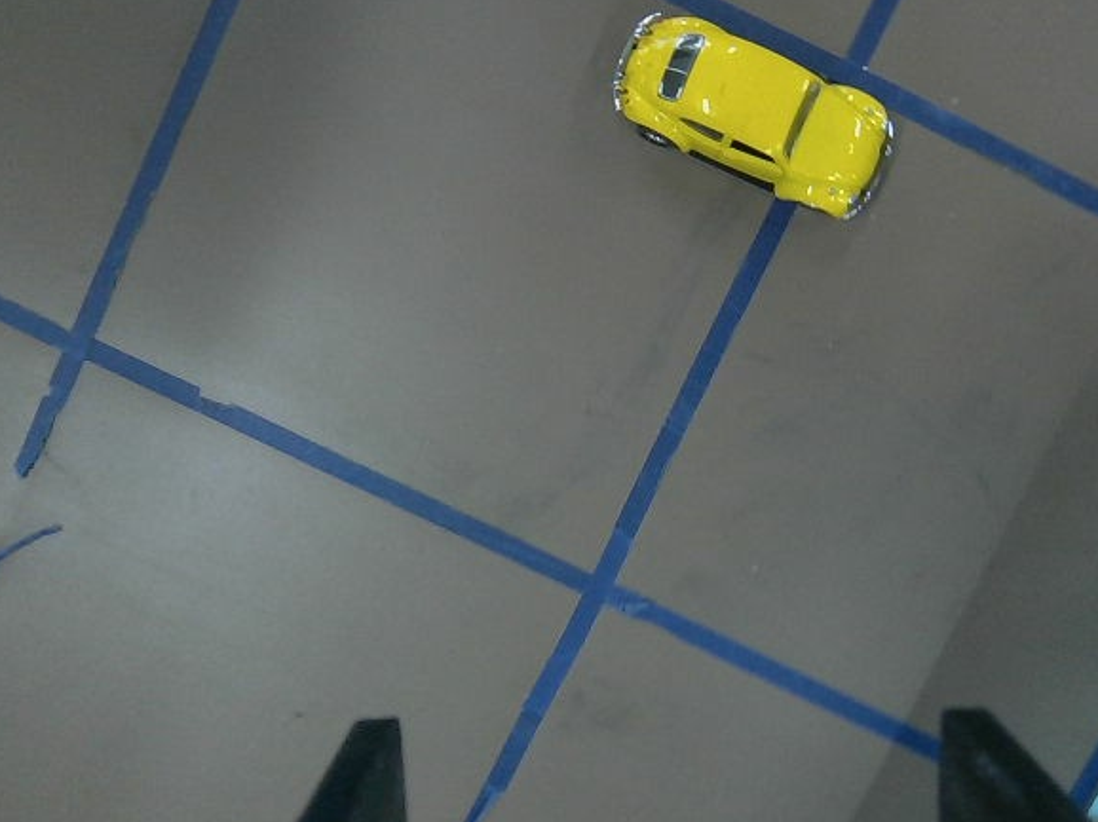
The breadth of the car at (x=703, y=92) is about 5 centimetres.
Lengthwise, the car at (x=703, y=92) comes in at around 11 centimetres.
